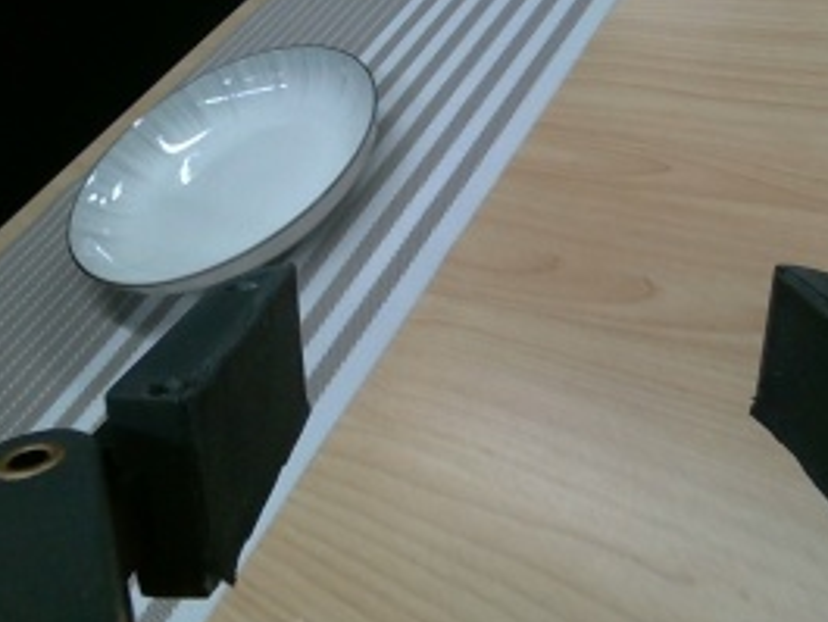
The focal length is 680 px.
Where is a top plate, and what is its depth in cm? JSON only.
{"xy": [226, 173], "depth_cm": 40.3}
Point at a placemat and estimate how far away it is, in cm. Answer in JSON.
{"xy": [467, 35], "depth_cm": 41.6}
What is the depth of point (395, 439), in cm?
25.5
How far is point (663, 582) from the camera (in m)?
0.197
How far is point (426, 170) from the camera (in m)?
0.347
